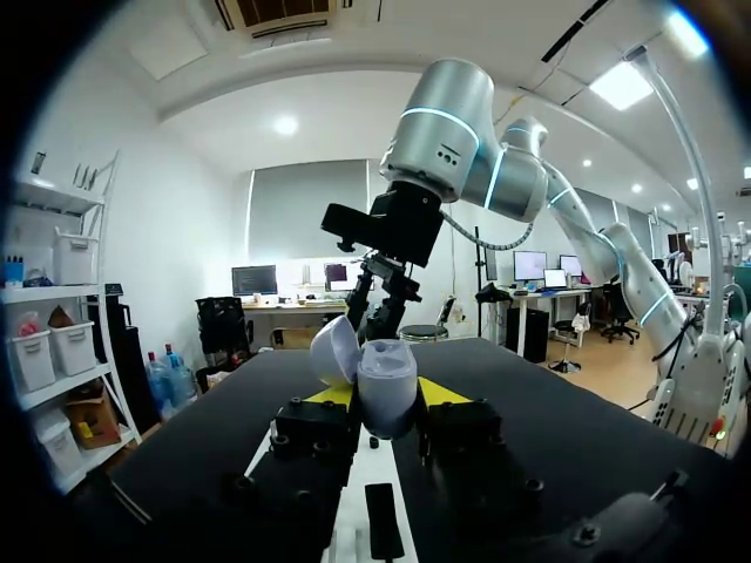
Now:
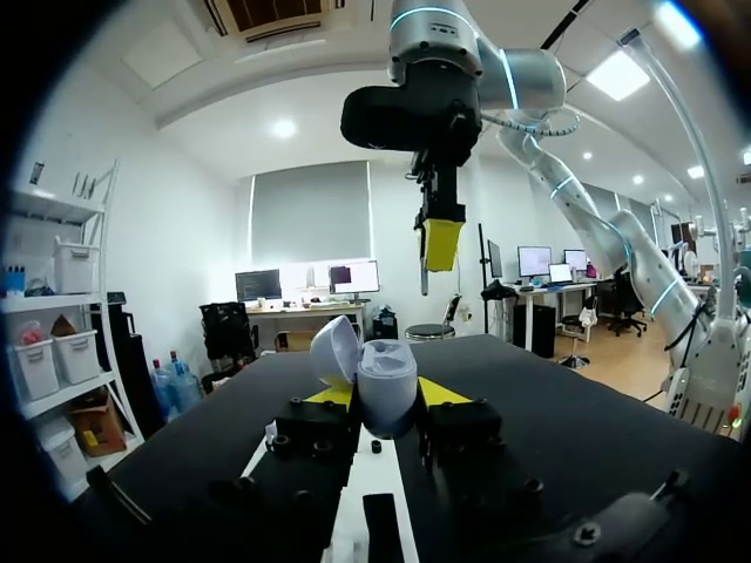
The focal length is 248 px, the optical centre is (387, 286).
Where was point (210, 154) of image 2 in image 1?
[211, 147]
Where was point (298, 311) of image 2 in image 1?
[294, 307]
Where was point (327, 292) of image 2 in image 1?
[323, 289]
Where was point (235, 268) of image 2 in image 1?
[231, 262]
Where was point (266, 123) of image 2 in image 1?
[269, 120]
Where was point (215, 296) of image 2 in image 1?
[211, 290]
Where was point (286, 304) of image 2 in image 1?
[282, 300]
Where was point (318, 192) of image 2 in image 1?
[317, 190]
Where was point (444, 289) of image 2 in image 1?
[438, 290]
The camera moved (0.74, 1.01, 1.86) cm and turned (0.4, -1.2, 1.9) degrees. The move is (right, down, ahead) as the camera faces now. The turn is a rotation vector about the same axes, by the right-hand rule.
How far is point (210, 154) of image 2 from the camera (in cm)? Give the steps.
Match in image 1: (211, 147)
Lens distortion: too large to triangulate
Depth by eye: about 187.1 cm
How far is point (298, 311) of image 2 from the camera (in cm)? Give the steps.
Match in image 1: (294, 307)
Lens distortion: small
Corrected for the turn = (294, 307) rotated by (-0.4, 1.2, -1.9) degrees = (301, 312)
Shift in x = 301 - 298 = 3 px, too small to triangulate
Depth by eye: about 222.5 cm
